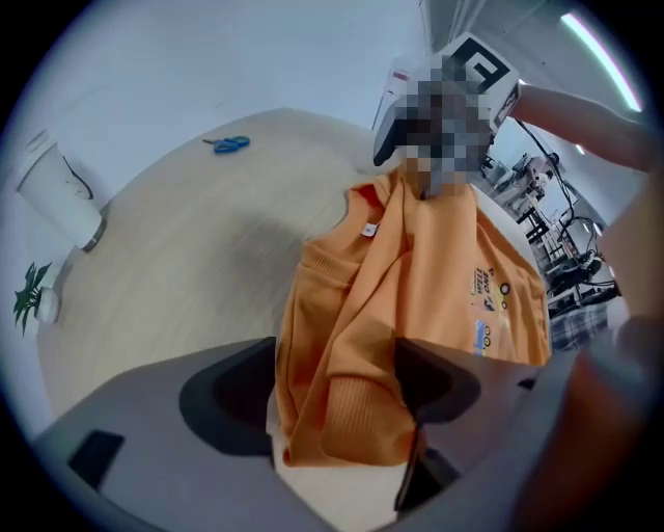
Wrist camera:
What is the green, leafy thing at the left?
A small potted plant
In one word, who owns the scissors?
Unknown
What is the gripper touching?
The gripper's jaws are on an orange piece of clothing.
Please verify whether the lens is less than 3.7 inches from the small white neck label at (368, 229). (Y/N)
N.
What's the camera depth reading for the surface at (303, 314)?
~4.4 inches.
